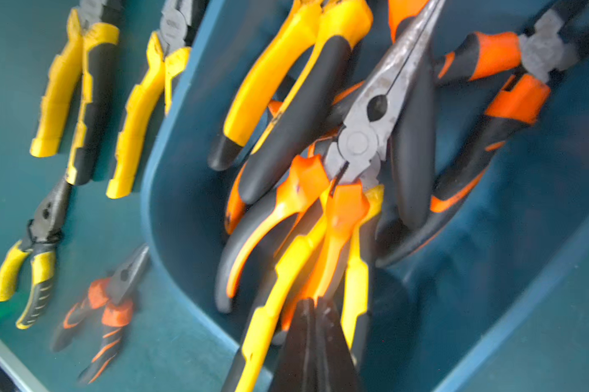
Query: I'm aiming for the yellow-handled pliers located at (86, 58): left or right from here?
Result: Left
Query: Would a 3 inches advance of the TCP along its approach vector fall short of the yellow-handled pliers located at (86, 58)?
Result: Yes
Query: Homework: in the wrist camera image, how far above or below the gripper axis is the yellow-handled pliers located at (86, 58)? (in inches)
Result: Up: 2.3 inches
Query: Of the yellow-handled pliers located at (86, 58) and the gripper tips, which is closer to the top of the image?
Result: The yellow-handled pliers located at (86, 58)
